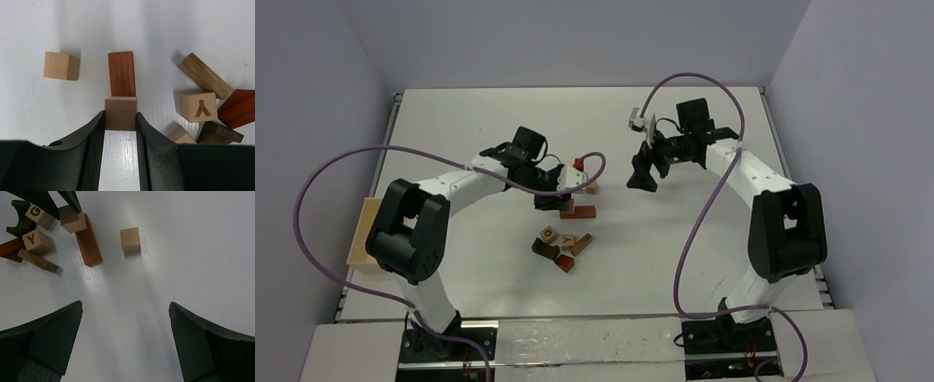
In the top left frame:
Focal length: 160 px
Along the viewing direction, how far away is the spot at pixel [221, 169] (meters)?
Looks like 0.030 m.
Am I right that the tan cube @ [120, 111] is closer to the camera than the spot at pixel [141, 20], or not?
yep
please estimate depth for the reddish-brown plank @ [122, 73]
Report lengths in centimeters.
Somewhere near 18.6 cm.
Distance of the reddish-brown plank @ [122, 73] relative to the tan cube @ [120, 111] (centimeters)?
The distance is about 5.9 cm.
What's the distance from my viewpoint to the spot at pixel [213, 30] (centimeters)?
Depth: 18.4 cm.
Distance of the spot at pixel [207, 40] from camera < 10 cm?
nope
